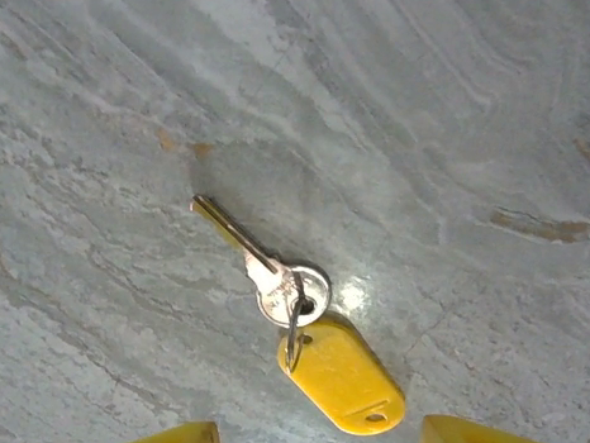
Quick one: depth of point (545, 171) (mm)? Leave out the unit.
104

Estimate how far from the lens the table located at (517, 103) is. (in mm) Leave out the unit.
97

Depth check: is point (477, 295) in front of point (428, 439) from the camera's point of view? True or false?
false

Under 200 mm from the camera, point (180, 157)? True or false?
true

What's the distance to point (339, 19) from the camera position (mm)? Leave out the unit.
91

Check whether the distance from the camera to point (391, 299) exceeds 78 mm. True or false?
true

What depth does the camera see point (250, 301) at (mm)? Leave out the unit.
124

